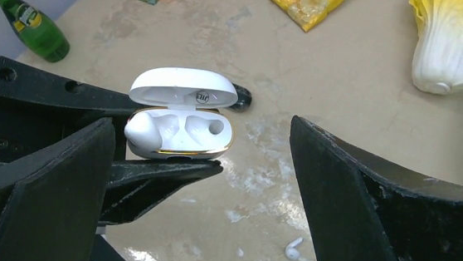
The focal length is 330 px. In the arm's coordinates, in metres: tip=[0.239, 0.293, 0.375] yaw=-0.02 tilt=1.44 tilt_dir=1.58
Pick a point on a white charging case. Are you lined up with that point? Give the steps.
White charging case: at (176, 129)
Going straight down, the gripper lands at: (207, 137)
Offset right in the image ≈ -0.014 m
Offset up in the image ≈ 0.003 m
Image right, in the arm's axes = (cos(yaw), sin(yaw)) = (cos(-0.02), sin(-0.02)) = (1.000, -0.020)
Image up, in the arm's axes = (-sin(yaw), cos(yaw)) = (0.020, 1.000)
Move = offset right × image right + offset up × image up = -0.014 × (1.000, -0.020) + 0.003 × (0.020, 1.000) = (-0.014, 0.003) m
Target = tip + move = (0.239, 0.293) + (-0.014, 0.003) = (0.225, 0.296) m
Distance to move = √((-0.014)² + 0.003²) = 0.014 m
Lined up (within 0.02 m)? 0.014 < 0.02, so yes
